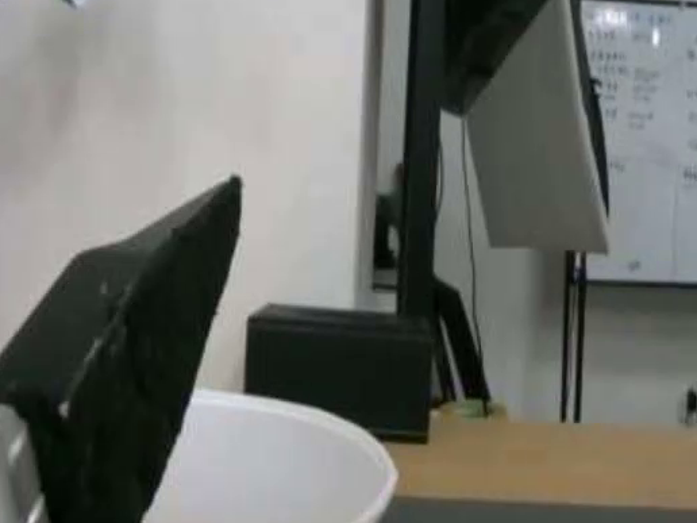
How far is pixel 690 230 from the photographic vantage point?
2710mm

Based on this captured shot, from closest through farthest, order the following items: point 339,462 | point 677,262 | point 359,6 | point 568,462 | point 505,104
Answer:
point 339,462 < point 568,462 < point 359,6 < point 505,104 < point 677,262

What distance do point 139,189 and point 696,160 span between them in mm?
2554

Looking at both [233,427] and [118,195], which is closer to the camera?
[233,427]

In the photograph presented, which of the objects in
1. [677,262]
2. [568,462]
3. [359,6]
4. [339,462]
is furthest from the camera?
[677,262]

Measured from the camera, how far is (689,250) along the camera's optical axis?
2.713 meters

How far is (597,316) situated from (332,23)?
7.800ft

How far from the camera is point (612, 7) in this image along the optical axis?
2675 millimetres

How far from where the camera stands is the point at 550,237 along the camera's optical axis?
1944 mm

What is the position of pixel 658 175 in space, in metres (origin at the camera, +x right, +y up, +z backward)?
(1.348, 0.280, -2.708)

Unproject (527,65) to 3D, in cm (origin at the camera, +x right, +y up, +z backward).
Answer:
(50.5, 41.5, -179.6)

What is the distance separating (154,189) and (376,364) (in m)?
0.347

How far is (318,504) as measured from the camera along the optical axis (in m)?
0.418

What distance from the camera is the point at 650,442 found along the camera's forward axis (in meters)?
0.757

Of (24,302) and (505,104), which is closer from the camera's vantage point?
(24,302)

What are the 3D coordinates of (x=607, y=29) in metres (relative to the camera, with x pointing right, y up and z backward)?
(1.109, 0.749, -2.681)

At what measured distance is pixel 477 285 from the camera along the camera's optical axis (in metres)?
2.926

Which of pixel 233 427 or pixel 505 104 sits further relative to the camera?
pixel 505 104

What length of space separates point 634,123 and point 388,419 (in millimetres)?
2373

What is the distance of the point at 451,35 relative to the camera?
102.4 cm

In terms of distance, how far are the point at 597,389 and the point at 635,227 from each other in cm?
59.2

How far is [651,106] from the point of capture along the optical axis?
2688 millimetres

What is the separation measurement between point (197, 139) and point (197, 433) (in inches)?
19.38
